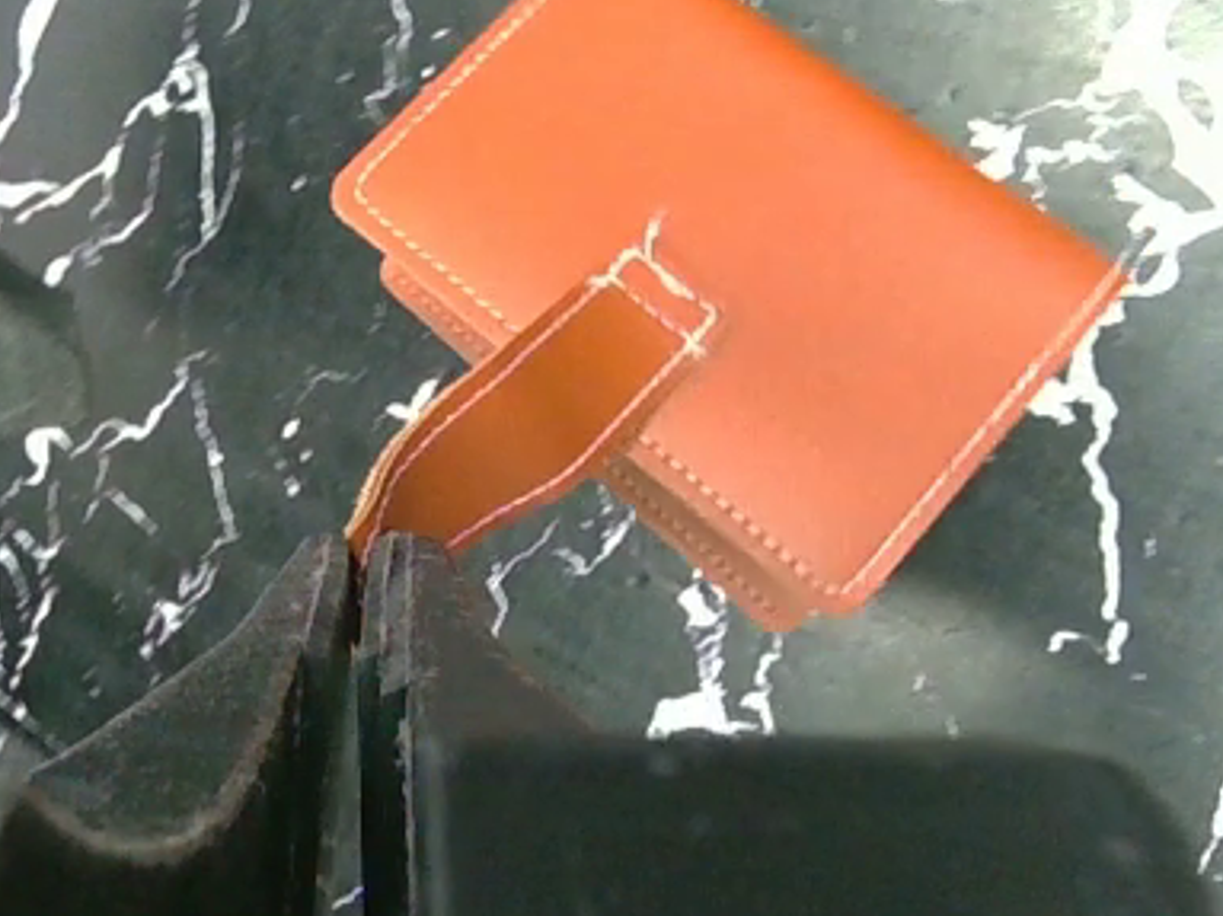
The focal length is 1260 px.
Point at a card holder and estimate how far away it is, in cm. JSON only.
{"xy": [895, 298], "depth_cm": 18.6}
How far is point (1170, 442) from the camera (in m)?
0.196
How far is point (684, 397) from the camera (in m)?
0.188
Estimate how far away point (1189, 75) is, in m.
0.188
